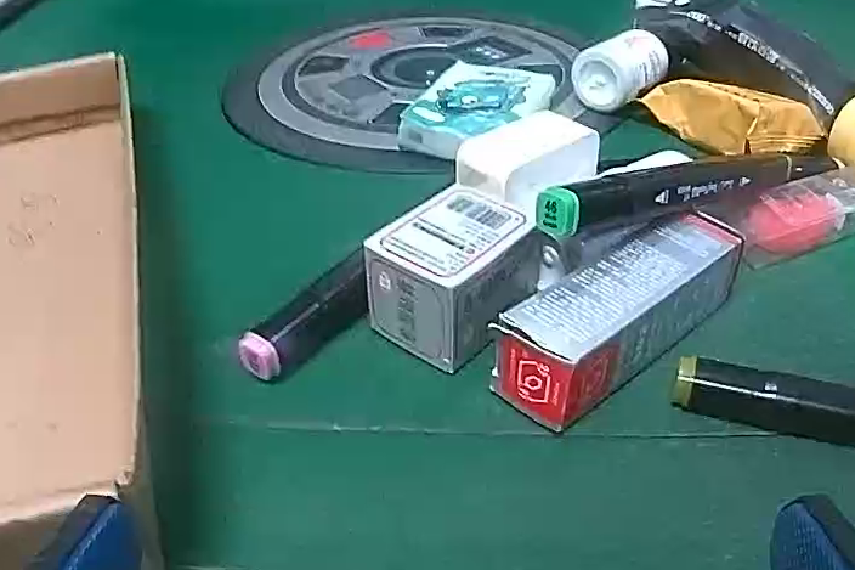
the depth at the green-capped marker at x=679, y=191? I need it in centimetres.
23.7
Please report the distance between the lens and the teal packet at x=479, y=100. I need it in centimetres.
33.0
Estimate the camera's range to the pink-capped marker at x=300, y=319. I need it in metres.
0.224
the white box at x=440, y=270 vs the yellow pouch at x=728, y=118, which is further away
yellow pouch
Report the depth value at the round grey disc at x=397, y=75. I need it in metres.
0.392
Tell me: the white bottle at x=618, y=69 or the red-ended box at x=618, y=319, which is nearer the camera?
red-ended box
